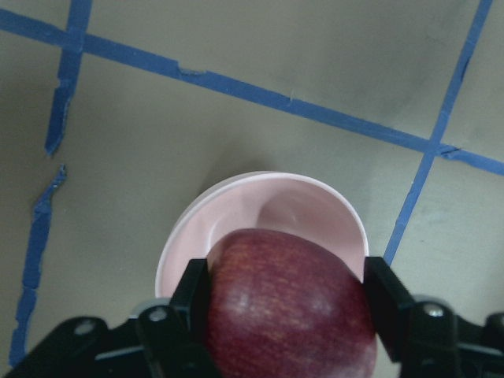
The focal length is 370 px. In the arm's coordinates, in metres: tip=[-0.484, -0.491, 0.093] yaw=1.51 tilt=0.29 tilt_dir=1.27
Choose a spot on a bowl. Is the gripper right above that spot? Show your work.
Bowl: pixel (298, 205)
Where the gripper would land: (285, 277)
Offset right in the picture ≈ 0.028 m
Offset up in the picture ≈ 0.011 m
Picture right, in the arm's axes = (cos(yaw), sin(yaw)) = (cos(1.51), sin(1.51)) = (0.061, 0.998)
Picture up, in the arm's axes = (-sin(yaw), cos(yaw)) = (-0.998, 0.061)
Move = offset right × picture right + offset up × picture up = 0.028 × (0.061, 0.998) + 0.011 × (-0.998, 0.061) = (-0.009, 0.029) m
Target = tip + move = (-0.484, -0.491) + (-0.009, 0.029) = (-0.493, -0.462) m
Length of the move = √((-0.009)² + 0.029²) = 0.030 m
Lined up (within 0.02 m)? 0.030 ≥ 0.02, so no
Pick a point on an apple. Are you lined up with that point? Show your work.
Apple: pixel (289, 315)
Where the gripper would land: (285, 277)
Offset right in the picture ≈ -0.011 m
Offset up in the picture ≈ 0.007 m (measured in the arm's xy plane; from this camera angle, the point appears below the landing spot)
Picture right, in the arm's axes = (cos(yaw), sin(yaw)) = (cos(1.51), sin(1.51)) = (0.061, 0.998)
Picture up, in the arm's axes = (-sin(yaw), cos(yaw)) = (-0.998, 0.061)
Move = offset right × picture right + offset up × picture up = -0.011 × (0.061, 0.998) + 0.007 × (-0.998, 0.061) = (-0.008, -0.011) m
Target = tip + move = (-0.484, -0.491) + (-0.008, -0.011) = (-0.492, -0.502) m
Length of the move = √((-0.008)² + (-0.011)²) = 0.014 m
Lined up (within 0.02 m)? 0.014 < 0.02, so yes
